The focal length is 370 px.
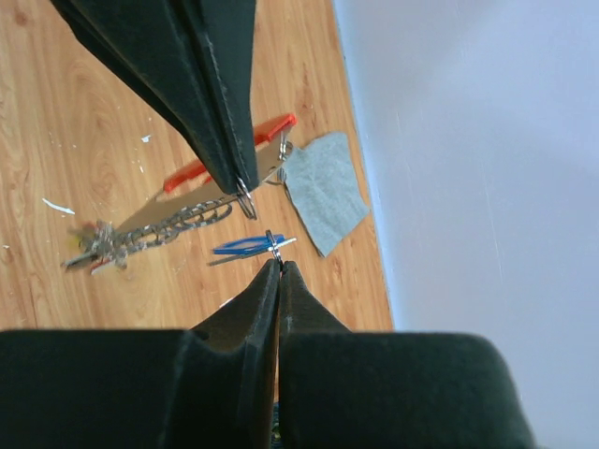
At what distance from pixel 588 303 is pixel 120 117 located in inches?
29.93

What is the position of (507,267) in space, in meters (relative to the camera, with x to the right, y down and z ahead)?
(0.389, 0.083, 0.665)

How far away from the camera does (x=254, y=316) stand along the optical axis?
0.088 m

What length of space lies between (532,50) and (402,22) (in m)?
0.248

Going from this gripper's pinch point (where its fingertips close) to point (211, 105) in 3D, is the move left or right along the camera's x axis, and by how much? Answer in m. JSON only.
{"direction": "left", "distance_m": 0.018}

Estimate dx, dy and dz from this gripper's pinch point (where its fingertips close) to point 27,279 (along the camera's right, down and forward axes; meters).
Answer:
(-0.272, 0.039, 0.224)

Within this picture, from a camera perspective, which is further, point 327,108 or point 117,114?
point 327,108

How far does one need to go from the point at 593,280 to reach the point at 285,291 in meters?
0.679

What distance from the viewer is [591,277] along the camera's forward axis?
582 millimetres

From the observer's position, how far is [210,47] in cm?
9.0

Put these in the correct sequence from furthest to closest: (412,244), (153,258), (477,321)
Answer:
(412,244) > (477,321) > (153,258)

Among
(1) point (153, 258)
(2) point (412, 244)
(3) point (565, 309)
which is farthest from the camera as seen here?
(2) point (412, 244)

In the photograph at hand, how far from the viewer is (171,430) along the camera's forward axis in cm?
3.1

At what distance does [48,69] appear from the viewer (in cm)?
40.5

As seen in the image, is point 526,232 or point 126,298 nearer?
point 126,298

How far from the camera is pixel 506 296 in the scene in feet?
2.213

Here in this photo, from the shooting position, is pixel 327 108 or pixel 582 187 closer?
pixel 582 187

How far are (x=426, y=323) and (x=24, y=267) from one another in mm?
730

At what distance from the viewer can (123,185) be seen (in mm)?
449

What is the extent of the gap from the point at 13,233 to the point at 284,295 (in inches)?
15.33

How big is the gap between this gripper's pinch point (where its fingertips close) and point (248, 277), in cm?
42.7

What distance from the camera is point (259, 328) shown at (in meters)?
0.080

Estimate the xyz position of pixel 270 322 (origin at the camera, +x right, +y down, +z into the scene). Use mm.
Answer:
(-6, 24, 89)

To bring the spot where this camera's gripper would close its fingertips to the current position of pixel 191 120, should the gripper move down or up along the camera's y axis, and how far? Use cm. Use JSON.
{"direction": "up", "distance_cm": 4.9}

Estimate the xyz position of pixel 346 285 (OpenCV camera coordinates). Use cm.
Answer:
(10.0, 12.7, 72.9)

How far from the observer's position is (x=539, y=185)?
24.00 inches

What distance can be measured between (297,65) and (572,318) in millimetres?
664
